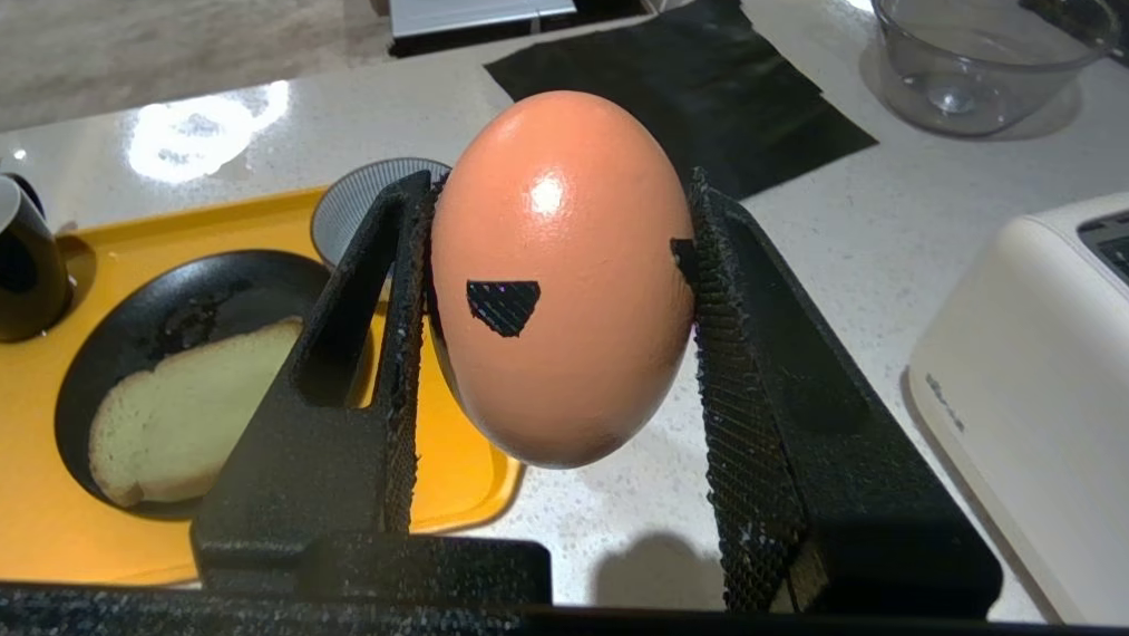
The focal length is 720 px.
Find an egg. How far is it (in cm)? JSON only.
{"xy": [560, 217], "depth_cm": 9.6}
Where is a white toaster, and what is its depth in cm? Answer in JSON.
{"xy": [1054, 364], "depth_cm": 30.5}
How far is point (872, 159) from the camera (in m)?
0.58
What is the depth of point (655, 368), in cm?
10.4
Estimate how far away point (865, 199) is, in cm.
55.0
